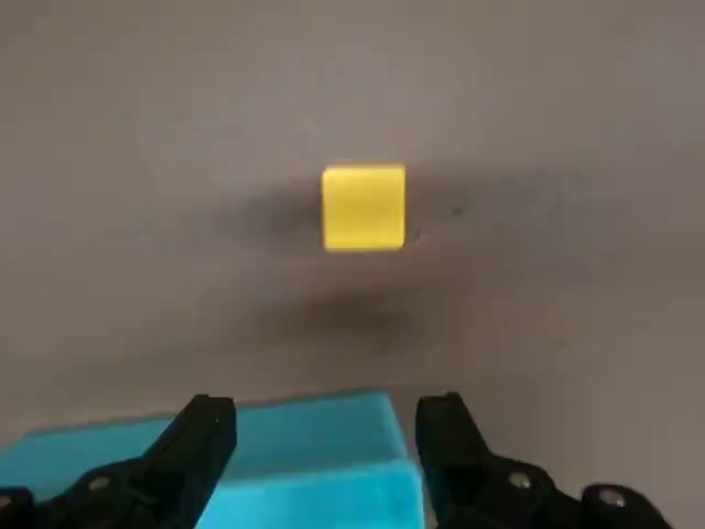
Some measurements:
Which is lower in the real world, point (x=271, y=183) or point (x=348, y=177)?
Point (x=271, y=183).
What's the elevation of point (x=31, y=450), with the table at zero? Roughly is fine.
22 mm.
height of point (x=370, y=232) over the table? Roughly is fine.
49 mm.
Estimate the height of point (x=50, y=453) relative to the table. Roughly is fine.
30 mm.
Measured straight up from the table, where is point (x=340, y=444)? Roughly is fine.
66 mm.
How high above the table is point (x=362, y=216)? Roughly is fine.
49 mm.
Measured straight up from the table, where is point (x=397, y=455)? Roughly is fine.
85 mm.
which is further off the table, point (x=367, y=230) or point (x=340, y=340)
Point (x=367, y=230).
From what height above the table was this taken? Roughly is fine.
303 mm.
